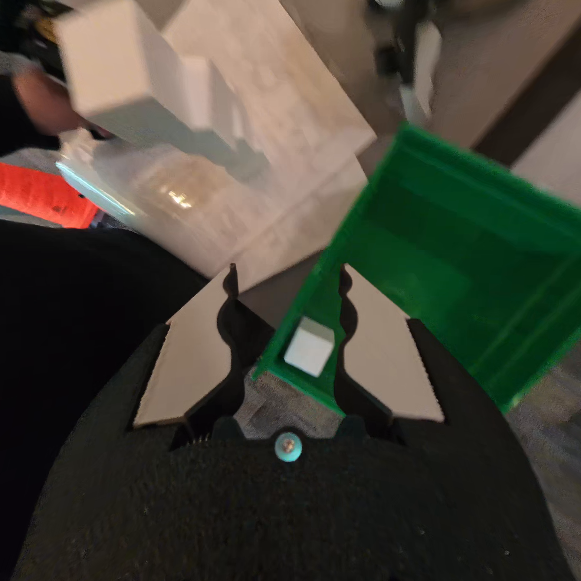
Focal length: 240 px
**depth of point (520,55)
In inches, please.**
9.8 inches

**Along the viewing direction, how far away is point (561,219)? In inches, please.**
7.9 inches

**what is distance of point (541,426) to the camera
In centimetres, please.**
104.4 centimetres

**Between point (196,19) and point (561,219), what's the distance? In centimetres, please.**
45.4 centimetres

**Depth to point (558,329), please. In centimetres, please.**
20.9 centimetres

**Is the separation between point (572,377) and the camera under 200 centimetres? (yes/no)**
yes

